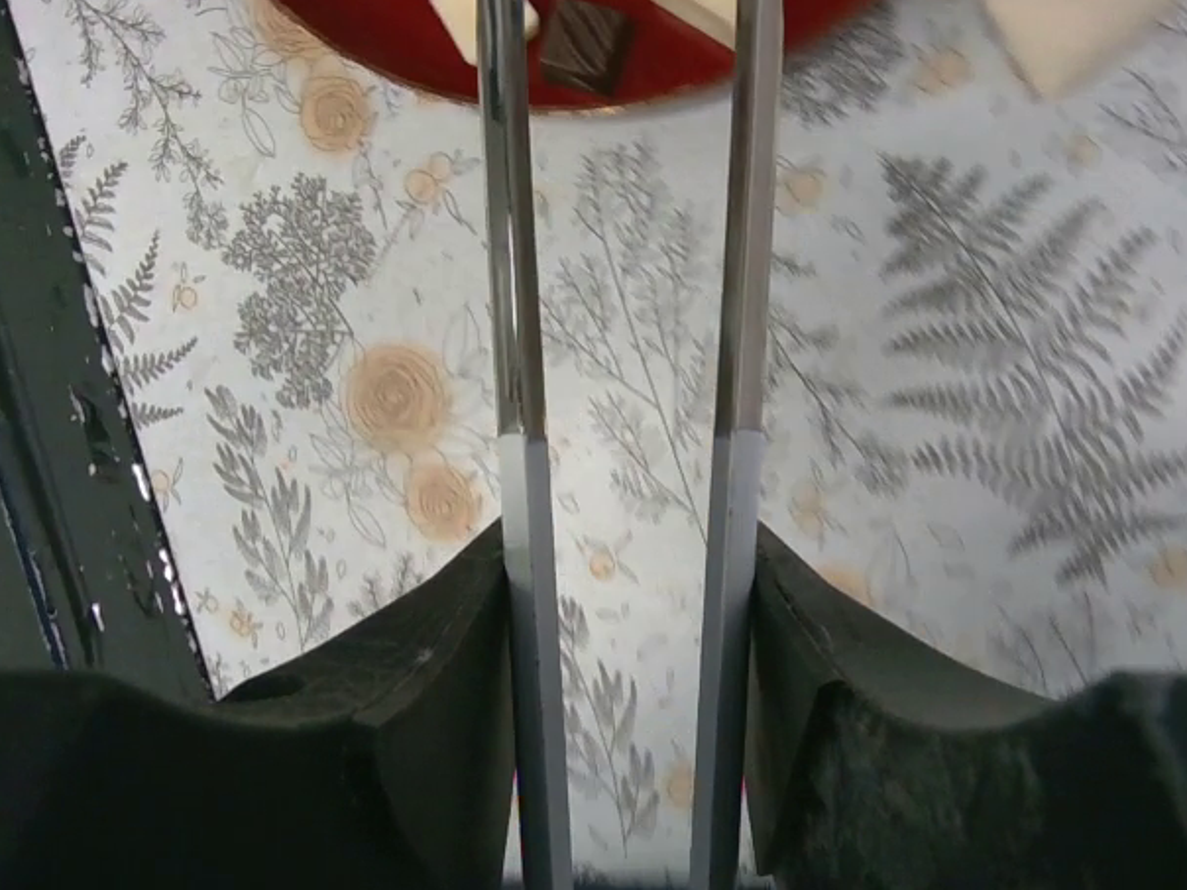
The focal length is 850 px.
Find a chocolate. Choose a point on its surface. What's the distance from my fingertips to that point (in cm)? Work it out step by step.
Where the fingertips would meet: at (630, 532), depth ≈ 14.9 cm
Chocolate: at (588, 30), depth ≈ 27.3 cm
Ahead = object depth − fingertip depth = 27.3 − 14.9 = 12.4 cm
Right of the fingertips ≈ -1.4 cm
Down from the fingertips ≈ -14.6 cm
Straight-line distance = √(ahead² + right² + down²) = √(12.4² + (-1.4)² + (-14.6)²) = 19.2 cm
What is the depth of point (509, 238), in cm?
11.0
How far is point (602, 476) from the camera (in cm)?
30.6
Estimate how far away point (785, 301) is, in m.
0.291
